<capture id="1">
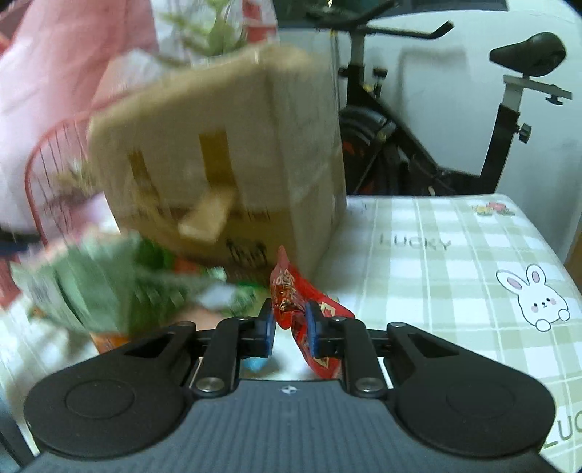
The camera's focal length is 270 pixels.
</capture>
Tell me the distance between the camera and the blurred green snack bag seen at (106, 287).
~13.9 centimetres

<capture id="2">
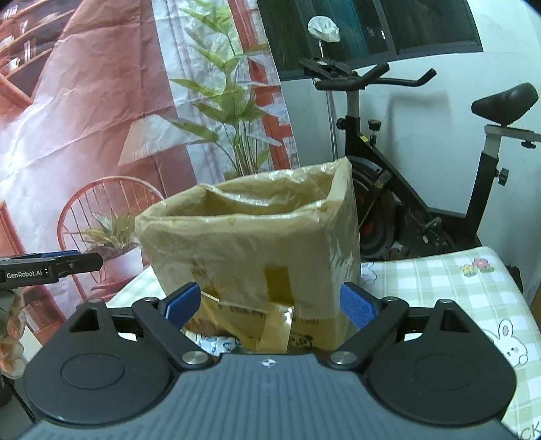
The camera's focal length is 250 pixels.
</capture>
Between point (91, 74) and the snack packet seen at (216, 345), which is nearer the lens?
the snack packet seen at (216, 345)

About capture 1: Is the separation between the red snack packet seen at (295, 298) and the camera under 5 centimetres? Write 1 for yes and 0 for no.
0

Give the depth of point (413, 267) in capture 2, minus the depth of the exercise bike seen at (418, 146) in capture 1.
-35.9 centimetres

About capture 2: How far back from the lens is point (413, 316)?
~7.8 centimetres

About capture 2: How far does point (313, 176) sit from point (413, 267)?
~27.0 centimetres

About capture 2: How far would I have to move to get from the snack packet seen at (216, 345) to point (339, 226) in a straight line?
~23.9 centimetres

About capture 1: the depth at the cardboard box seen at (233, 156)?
~20.9 centimetres

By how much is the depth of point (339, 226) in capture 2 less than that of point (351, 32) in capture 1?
49.1 centimetres

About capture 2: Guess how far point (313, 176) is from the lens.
~40.1 centimetres

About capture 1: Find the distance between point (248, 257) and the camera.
~26.9 centimetres

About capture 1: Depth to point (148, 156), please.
~24.3 centimetres

